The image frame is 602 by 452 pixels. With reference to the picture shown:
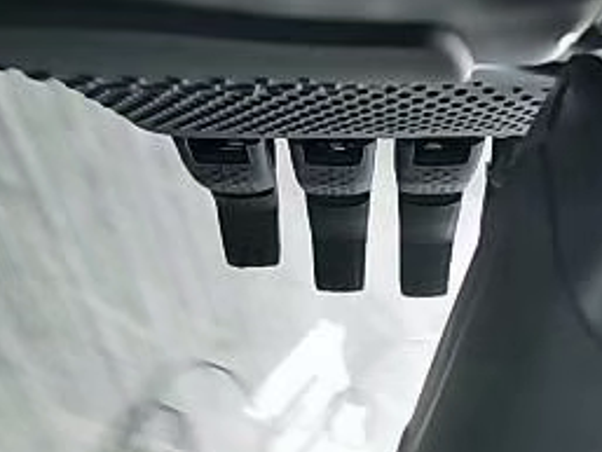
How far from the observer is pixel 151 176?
0.96 m

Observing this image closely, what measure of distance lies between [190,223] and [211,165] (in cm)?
90.7

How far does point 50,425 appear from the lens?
2.942 feet

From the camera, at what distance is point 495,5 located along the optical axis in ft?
0.18

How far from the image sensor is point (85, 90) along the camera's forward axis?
93 millimetres

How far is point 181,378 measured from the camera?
107.3 centimetres

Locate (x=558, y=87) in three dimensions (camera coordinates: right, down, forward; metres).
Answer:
(0.025, -0.013, 0.066)

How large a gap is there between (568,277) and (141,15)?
4.0 centimetres

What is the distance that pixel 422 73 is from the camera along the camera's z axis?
64mm

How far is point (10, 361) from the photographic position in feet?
2.76

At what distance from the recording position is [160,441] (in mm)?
1061

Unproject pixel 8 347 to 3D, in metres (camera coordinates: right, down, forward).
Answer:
(-0.321, 0.138, 0.834)

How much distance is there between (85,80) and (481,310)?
0.161 ft

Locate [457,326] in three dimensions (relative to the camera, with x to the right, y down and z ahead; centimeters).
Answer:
(1.5, 1.0, 6.6)

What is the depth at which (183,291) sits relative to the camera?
1047 millimetres

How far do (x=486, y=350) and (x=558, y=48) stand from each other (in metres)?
0.03
